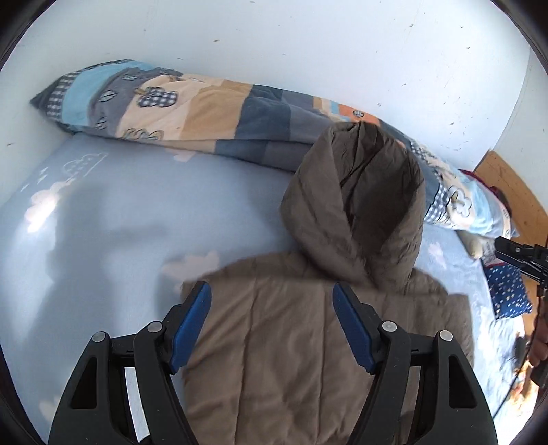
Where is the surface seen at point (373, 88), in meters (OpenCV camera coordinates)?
(0.421, -0.590, 0.669)

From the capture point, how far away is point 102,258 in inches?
8.99

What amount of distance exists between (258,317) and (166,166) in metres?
0.363

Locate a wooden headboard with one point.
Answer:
[510, 185]

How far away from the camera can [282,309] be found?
192 mm

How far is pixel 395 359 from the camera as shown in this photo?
0.052 meters

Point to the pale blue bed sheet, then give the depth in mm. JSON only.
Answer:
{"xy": [113, 223], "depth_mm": 271}

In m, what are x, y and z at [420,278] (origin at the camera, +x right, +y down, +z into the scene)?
(0.291, 0.097, 0.334)

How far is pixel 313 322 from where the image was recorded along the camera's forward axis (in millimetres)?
184

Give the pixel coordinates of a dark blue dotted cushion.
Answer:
(509, 291)

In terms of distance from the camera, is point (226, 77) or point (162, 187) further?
point (226, 77)

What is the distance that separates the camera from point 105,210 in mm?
279

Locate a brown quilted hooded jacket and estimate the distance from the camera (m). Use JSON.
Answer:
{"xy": [308, 342], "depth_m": 0.171}

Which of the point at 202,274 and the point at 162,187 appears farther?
the point at 162,187

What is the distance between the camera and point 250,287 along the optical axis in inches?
8.03

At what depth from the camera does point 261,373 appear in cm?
14.7

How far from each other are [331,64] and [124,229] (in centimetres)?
87.0

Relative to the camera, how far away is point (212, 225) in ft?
1.078

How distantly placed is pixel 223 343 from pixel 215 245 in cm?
16.7

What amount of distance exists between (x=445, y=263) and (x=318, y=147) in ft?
1.681

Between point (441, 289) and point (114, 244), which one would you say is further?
point (441, 289)
